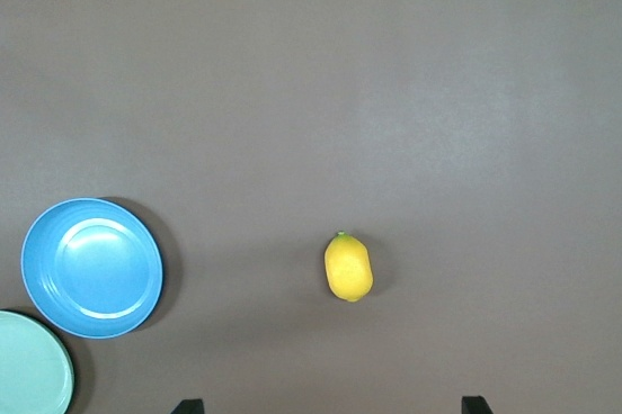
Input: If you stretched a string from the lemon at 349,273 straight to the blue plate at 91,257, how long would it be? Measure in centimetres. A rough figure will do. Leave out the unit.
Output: 37
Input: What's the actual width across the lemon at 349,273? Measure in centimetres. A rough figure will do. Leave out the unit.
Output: 6
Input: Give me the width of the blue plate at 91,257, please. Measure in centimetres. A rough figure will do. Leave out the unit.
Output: 20
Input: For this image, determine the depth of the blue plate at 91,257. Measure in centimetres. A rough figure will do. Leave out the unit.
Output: 61
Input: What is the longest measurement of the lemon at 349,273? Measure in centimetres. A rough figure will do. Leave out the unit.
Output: 9
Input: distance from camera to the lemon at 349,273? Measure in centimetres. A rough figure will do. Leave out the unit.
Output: 54
